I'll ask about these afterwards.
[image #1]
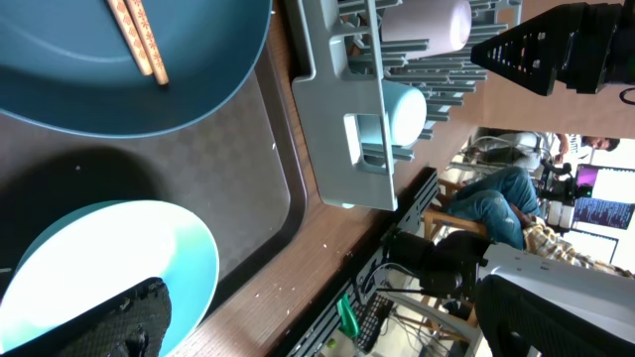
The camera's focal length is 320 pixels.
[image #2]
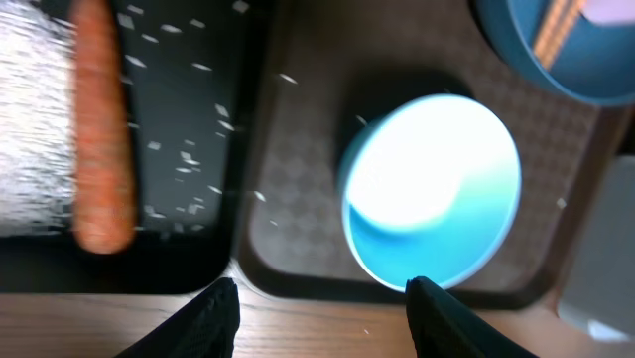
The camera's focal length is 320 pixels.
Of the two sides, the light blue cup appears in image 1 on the left.
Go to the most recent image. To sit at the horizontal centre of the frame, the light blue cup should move left.
